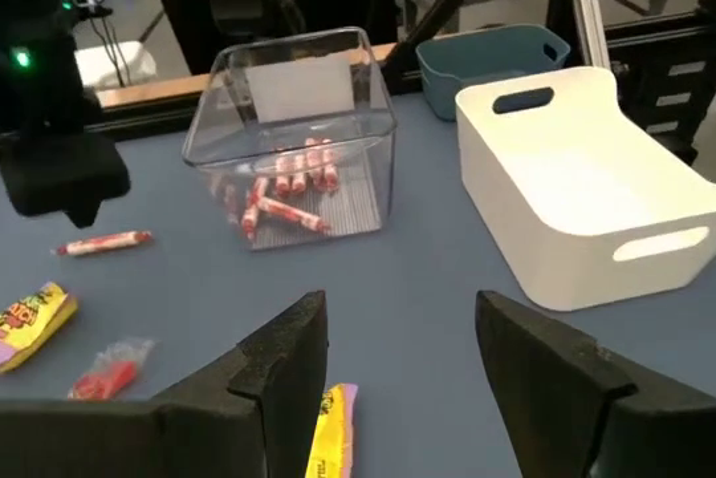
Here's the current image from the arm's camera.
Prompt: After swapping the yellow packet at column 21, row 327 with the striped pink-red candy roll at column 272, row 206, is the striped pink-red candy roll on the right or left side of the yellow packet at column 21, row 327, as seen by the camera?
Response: left

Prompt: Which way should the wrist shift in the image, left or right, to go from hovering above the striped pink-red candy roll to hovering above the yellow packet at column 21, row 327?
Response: left

